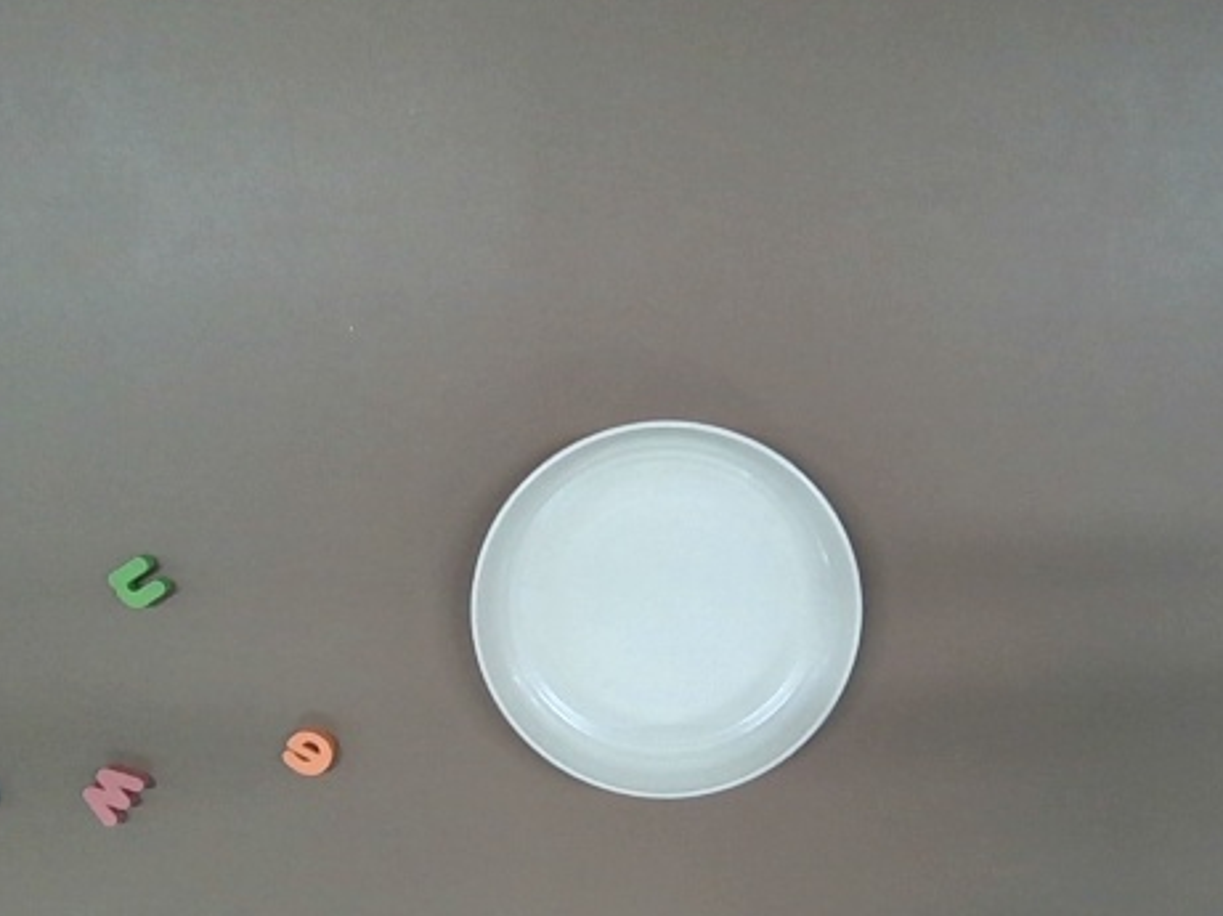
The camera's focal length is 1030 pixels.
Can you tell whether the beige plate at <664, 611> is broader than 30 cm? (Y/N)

N

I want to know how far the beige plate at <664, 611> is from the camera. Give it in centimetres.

54.3 cm

